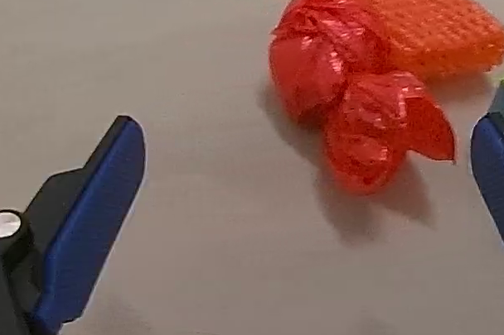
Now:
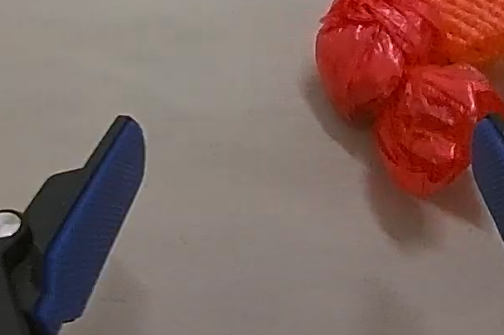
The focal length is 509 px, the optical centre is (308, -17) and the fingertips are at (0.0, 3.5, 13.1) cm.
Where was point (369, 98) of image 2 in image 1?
[313, 104]
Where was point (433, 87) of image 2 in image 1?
[367, 94]
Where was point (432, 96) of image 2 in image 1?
[367, 103]
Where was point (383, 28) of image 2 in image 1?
[326, 38]
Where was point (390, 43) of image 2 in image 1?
[333, 52]
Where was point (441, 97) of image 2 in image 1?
[374, 103]
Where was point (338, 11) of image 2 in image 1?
[287, 22]
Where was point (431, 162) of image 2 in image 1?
[365, 165]
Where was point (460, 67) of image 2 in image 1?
[397, 75]
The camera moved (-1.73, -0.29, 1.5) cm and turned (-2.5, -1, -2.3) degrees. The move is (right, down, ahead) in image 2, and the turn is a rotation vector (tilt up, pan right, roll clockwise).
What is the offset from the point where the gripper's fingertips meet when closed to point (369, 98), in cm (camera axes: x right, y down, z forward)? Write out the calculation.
Match in image 1: (313, 104)
Lens distortion: small
Corrected for the turn = (313, 104) rotated by (2.5, 1, 2.3) degrees = (317, 81)
Shift in x = 317 - 369 = -52 px
Pixels from centre = 317 - 308 = 9 px
Depth = (focal length × move right - pixels from centre × move ahead) / shift = (509 × (-1.73) - 9 × 1.5) / (-52) = (-880.57 - 13.5) / (-52) = -894.07 / (-52) = 17.2 cm
Right of the camera = (x - centre x) × depth / focal length = (369 - 308) × 17.2 / 509 = 2.1 cm
Down from the camera = (y - centre y) × depth / focal length = (98 - (-17)) × 17.2 / 509 = 3.9 cm
From the fingertips = (right, down, depth) - fingertips = (2.1, 3.9, 17.2) - (0.0, 3.5, 13.1) = (2.1, 0.4, 4.1) cm
Between the fingers? no
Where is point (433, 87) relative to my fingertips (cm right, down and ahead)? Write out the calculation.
Match in image 1: (367, 94)
Lens distortion: small
Corrected for the turn = (367, 94) rotated by (2.5, 1, 2.3) degrees = (371, 74)
Shift in x = 371 - 433 = -62 px
Pixels from centre = 371 - 308 = 63 px
Depth = (focal length × move right - pixels from centre × move ahead) / shift = (509 × (-1.73) - 63 × 1.5) / (-62) = (-880.57 - 94.5) / (-62) = -975.07 / (-62) = 15.7 cm
Right of the camera ≈ 4.0 cm
Down from the camera ≈ 3.3 cm
From the fingertips = (right, down, depth) - fingertips = (4.0, 3.3, 15.7) - (0.0, 3.5, 13.1) = (4.0, -0.2, 2.6) cm
Between the fingers? no
